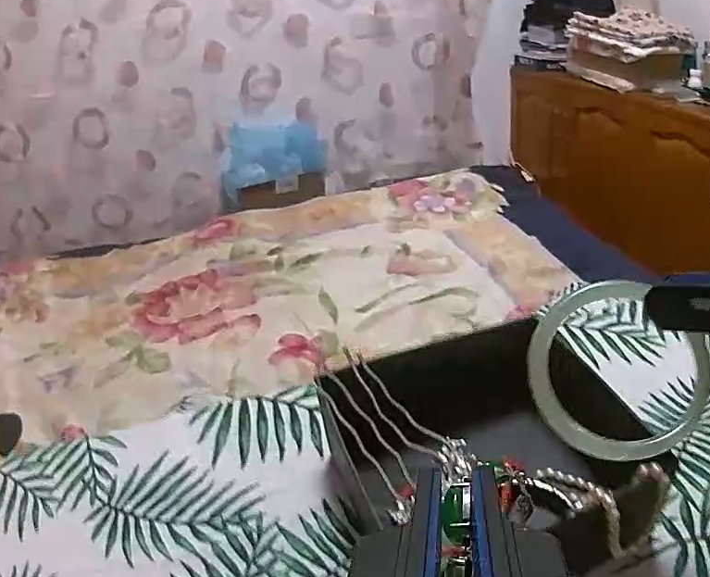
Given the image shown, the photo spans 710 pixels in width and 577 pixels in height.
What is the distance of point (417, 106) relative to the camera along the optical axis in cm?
209.9

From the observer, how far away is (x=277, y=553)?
0.26 metres

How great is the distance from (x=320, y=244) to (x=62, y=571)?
1053mm

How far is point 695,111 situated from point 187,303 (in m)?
1.39

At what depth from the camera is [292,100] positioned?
2.02m

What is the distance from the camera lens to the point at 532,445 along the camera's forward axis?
29.7 cm

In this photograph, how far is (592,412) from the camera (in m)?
0.26

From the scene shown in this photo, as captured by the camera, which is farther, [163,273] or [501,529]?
[163,273]

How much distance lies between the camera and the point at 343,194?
1.49 metres

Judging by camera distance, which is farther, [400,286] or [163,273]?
[163,273]

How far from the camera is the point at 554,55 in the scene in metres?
1.94

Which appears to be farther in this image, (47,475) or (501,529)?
(47,475)

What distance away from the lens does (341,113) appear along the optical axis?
2068mm

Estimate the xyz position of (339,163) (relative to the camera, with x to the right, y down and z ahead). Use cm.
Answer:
(-6.8, -47.3, 213.7)

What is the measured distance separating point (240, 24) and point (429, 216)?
1088 mm

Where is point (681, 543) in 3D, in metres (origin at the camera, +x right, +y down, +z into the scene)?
(0.156, 0.124, 0.224)

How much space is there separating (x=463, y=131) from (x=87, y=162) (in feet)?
4.70

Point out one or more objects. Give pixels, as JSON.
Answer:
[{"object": "pearl strand", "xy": [614, 524]}, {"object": "pale jade bangle", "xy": [620, 370]}]
